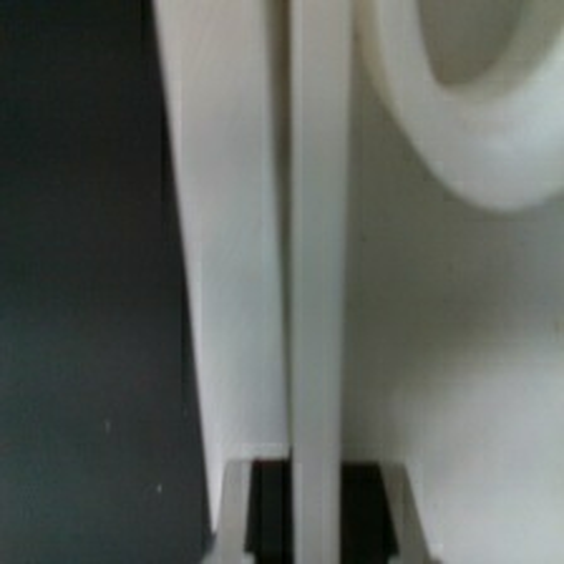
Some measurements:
Looking at the surface at (416,467) and the surface at (169,504), what sits nearer the lens is the surface at (416,467).
The 3D distance between the surface at (6,305) and the surface at (416,467) comes to 136 millimeters.
The distance from the surface at (21,321) to the surface at (169,504) is 62 millimeters.
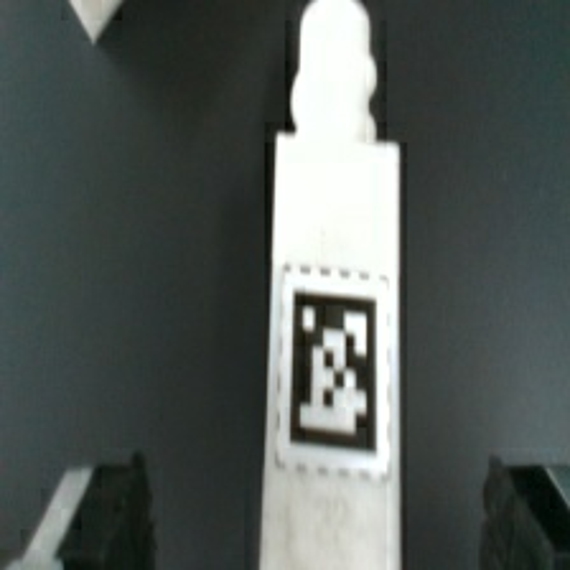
The 3D distance between the surface at (87,288) and the surface at (265,395) comes to 59 millimeters.
The distance from the surface at (82,332) to the surface at (36,484) is 28 millimeters.
